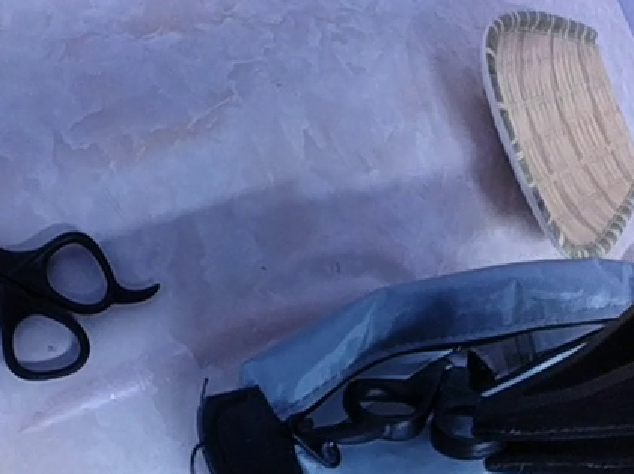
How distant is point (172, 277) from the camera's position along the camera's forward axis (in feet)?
0.638

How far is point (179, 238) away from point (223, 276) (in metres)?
0.023

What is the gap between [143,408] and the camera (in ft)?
0.588

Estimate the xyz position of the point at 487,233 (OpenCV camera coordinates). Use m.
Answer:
(0.099, -0.002, 0.300)

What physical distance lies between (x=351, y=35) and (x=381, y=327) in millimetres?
178

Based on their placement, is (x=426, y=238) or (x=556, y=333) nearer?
(x=556, y=333)

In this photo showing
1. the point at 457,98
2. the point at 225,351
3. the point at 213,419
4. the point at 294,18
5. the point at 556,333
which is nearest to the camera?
the point at 213,419

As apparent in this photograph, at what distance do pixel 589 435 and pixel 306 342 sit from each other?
7.8 centimetres

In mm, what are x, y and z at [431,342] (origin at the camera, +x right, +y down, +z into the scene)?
(34, 31, 151)

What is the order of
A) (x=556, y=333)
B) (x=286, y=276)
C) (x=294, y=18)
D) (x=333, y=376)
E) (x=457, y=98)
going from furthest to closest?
(x=457, y=98), (x=294, y=18), (x=286, y=276), (x=556, y=333), (x=333, y=376)

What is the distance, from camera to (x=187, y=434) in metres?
0.186

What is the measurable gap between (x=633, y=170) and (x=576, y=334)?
285 mm

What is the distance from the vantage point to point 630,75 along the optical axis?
0.504 meters

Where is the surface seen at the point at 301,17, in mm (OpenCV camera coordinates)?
(-7, -110, 252)

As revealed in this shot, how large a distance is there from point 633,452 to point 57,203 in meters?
0.194

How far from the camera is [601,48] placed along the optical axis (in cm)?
46.8

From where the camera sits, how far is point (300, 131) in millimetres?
239

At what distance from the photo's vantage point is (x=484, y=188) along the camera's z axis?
30.5 cm

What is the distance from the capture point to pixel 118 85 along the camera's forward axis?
19.5cm

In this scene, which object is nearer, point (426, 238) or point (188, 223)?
point (188, 223)

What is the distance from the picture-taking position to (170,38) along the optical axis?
8.30 inches

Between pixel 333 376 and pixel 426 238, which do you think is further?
pixel 426 238

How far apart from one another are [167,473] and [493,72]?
254 mm
